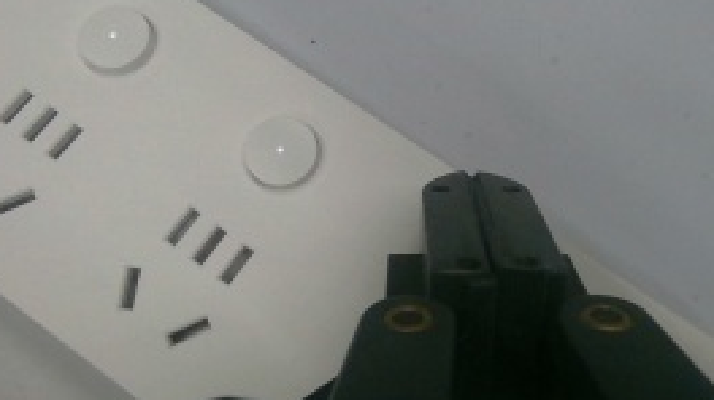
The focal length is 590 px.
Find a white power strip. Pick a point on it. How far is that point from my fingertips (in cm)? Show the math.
Where the fingertips would meet: pixel (450, 231), depth ~ 11.2 cm
White power strip: pixel (171, 195), depth ~ 10.9 cm
Forward = object depth - fingertip depth = 10.9 - 11.2 = -0.3 cm
Right of the fingertips ~ -5.2 cm
Down from the fingertips ~ -0.7 cm
Straight-line distance = sqrt(forward**2 + right**2 + down**2) = sqrt((-0.3)**2 + (-5.2)**2 + (-0.7)**2) = 5.3 cm
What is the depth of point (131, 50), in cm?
11.4
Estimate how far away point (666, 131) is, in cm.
15.0
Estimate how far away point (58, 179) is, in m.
0.108
